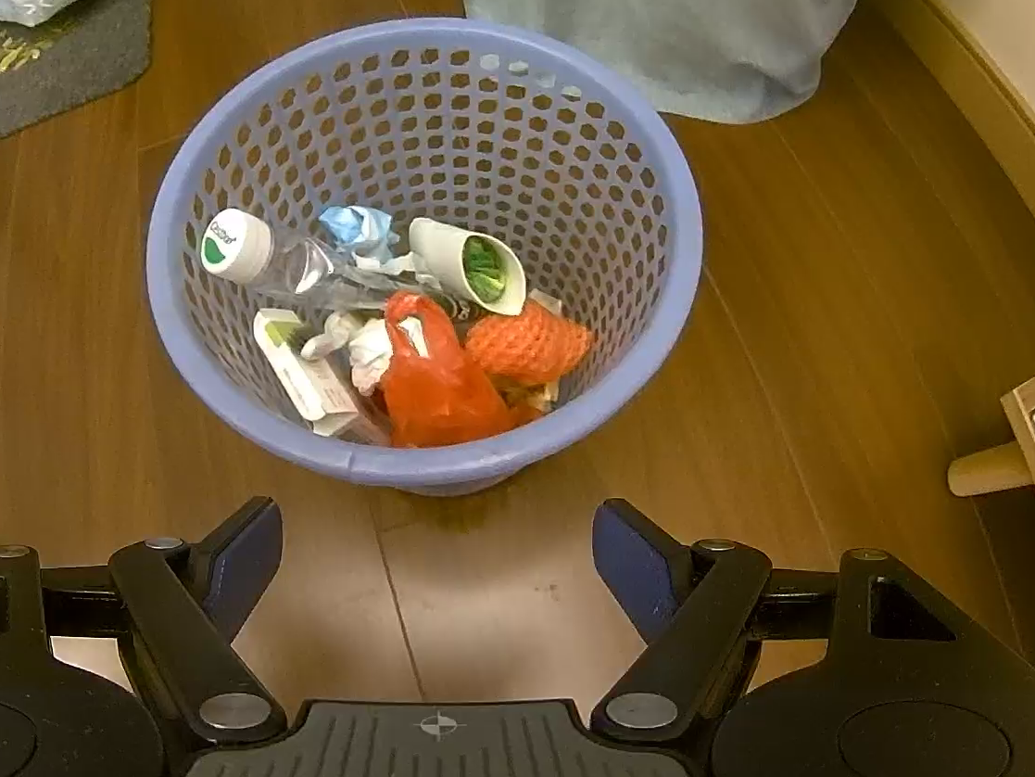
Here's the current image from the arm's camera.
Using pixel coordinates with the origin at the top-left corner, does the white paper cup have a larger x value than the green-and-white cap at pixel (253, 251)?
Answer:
yes
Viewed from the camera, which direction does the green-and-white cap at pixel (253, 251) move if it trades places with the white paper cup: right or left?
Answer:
right
